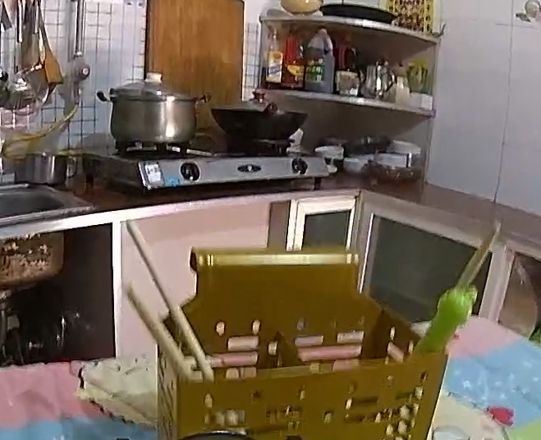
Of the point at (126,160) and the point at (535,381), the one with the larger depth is the point at (126,160).
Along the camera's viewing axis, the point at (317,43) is 2.04 m out.
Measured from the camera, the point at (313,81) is 2.07 m away.
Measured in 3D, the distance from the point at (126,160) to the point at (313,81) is 1.05 m.
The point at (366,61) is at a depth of 2.12 m.
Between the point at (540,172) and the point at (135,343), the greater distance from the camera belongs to the point at (540,172).
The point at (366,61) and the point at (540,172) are 0.85 m apart.
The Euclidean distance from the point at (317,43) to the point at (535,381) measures 1.82 m.
